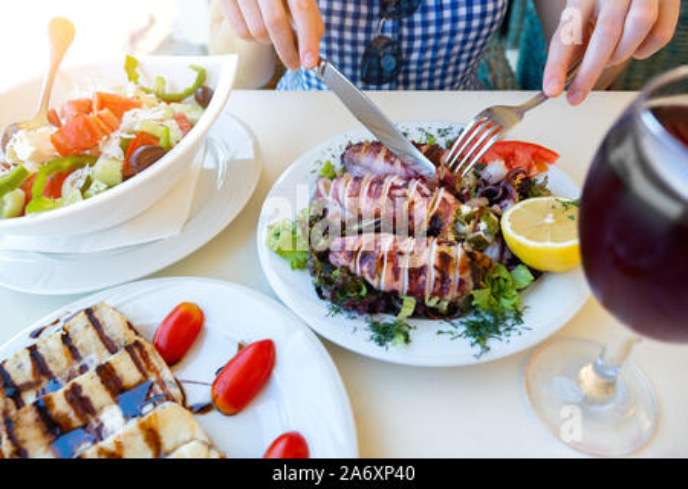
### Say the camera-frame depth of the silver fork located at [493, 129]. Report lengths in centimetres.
approx. 56 centimetres

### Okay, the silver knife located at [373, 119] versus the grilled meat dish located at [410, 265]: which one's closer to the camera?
the grilled meat dish

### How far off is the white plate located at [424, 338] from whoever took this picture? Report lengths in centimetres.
approx. 46 centimetres

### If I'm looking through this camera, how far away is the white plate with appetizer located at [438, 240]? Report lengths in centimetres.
approx. 50 centimetres

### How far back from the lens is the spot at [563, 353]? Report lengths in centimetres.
approx. 46 centimetres

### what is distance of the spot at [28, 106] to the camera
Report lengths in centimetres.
approx. 64 centimetres

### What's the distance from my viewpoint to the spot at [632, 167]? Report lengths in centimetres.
approx. 31 centimetres

